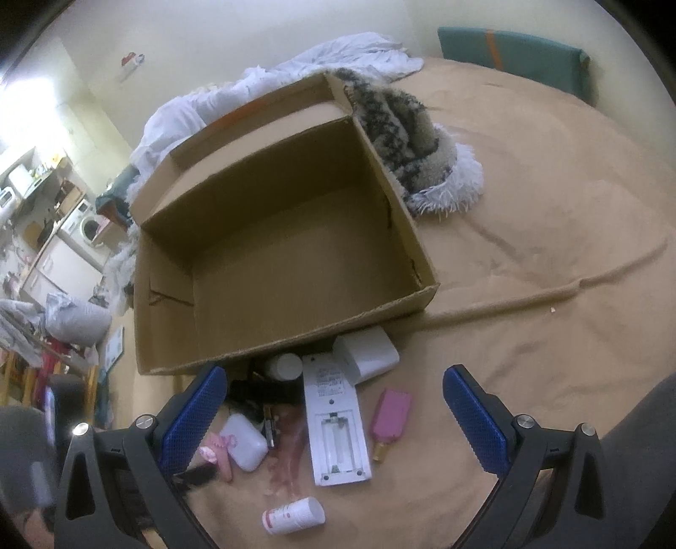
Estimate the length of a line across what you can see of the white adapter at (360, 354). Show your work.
True span ≈ 4.9 cm
Edge pixels: (339, 364), (391, 341)
Span in pixels = √((391 − 339)² + (364 − 341)²) = 57 px
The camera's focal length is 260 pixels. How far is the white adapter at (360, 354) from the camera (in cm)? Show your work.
Depth = focal length × true span ÷ span in pixels = 260 × 4.9 ÷ 57 = 22.4 cm
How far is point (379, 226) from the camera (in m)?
0.28
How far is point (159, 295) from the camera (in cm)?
25.8
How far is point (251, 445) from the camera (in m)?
0.20
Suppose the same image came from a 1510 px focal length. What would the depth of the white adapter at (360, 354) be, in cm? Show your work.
Depth = focal length × true span ÷ span in pixels = 1510 × 4.9 ÷ 57 = 129.8 cm
